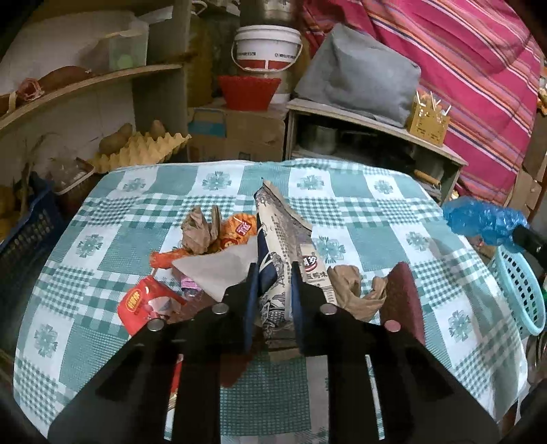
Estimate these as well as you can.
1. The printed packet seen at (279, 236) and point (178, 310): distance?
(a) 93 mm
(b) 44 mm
(a)
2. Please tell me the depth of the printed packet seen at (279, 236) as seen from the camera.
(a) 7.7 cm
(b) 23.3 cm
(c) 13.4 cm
(c)
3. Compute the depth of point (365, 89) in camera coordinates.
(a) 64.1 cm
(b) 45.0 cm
(a)
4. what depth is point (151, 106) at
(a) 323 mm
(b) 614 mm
(b)
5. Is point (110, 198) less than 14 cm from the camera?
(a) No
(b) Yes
(a)
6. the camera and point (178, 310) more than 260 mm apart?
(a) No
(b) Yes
(a)
